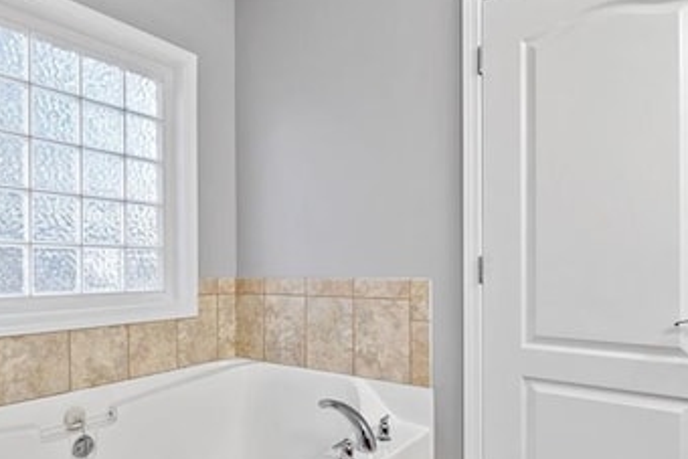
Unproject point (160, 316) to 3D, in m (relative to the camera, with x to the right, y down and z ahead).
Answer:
(-0.81, 0.38, 2.06)

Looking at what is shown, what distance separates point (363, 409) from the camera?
1.85m

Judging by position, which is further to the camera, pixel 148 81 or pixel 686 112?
pixel 148 81

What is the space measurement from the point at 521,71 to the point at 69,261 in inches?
69.3

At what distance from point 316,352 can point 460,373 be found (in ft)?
2.06

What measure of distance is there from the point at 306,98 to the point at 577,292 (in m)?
1.35

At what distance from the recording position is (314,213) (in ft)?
7.27

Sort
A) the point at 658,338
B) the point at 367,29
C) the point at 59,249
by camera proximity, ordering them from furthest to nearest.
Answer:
the point at 367,29 → the point at 59,249 → the point at 658,338

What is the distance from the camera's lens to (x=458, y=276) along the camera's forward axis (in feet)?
6.11

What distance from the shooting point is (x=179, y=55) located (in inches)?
89.4

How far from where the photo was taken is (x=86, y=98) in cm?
196

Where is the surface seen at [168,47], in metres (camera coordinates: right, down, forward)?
(-0.78, -0.79, 2.22)

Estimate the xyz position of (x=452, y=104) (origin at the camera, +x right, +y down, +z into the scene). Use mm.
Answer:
(371, -437, 1938)

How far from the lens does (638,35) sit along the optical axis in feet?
5.34

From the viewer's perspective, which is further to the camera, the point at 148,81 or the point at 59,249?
the point at 148,81

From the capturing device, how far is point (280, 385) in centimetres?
212

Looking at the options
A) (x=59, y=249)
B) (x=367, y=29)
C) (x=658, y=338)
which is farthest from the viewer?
(x=367, y=29)

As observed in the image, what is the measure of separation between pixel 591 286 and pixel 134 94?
1928mm

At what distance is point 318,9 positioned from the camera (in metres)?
2.30

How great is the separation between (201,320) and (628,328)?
1.66m

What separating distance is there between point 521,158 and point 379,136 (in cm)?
55

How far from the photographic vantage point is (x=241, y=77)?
2.55 m

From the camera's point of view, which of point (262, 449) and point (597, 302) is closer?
point (597, 302)
